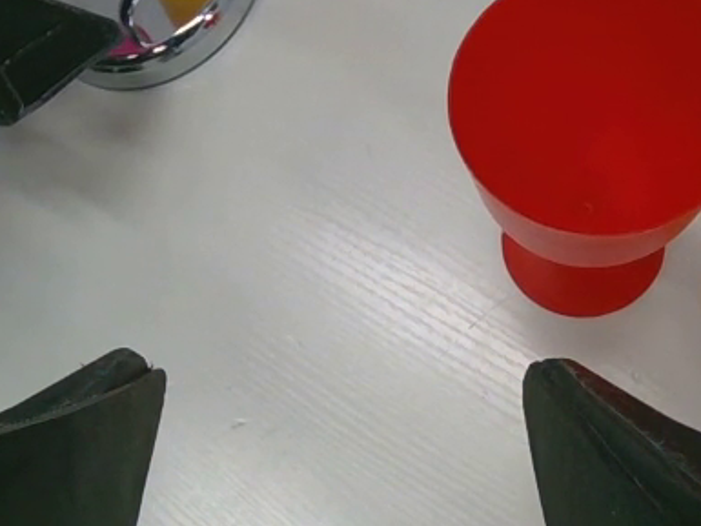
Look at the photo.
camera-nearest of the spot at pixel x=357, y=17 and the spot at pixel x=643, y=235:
spot at pixel x=643, y=235
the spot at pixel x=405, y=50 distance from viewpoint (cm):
42.3
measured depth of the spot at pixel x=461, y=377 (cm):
37.2
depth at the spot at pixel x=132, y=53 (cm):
44.4
